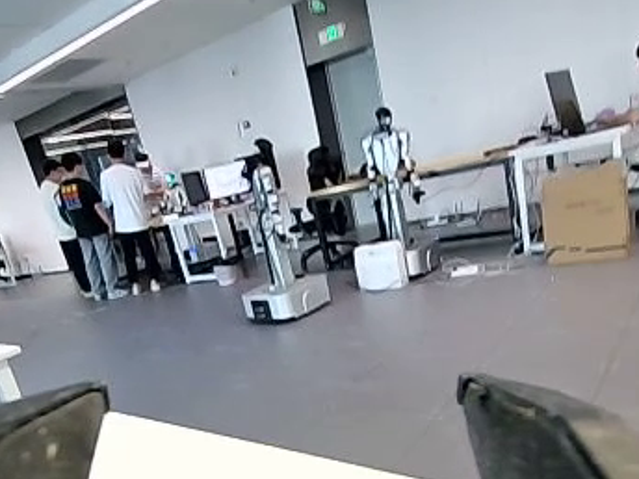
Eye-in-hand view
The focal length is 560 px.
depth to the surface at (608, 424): 6.9 centimeters
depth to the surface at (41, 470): 7.0 centimeters
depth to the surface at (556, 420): 7.1 centimeters
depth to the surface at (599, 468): 6.2 centimeters
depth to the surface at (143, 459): 57.3 centimeters
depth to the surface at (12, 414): 7.1 centimeters
